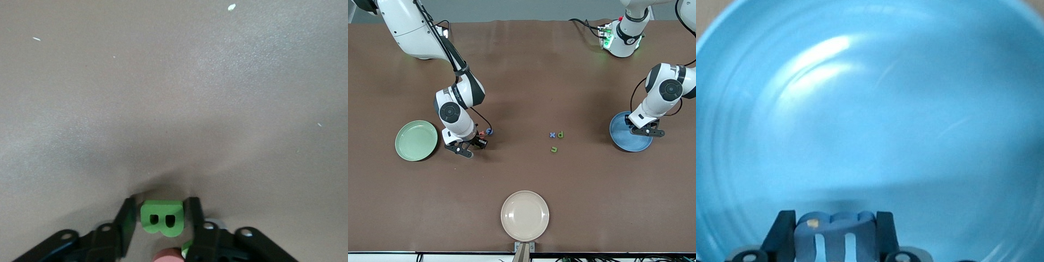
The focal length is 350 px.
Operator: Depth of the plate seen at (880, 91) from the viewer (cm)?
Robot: 17.1 cm.
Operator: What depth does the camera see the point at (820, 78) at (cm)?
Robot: 17.2 cm.
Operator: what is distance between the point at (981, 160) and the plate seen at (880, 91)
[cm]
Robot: 6.0 cm.
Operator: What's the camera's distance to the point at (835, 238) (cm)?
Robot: 15.2 cm.
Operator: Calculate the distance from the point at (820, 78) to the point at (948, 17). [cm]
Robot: 6.7 cm.
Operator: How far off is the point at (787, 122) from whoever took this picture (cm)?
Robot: 17.9 cm.
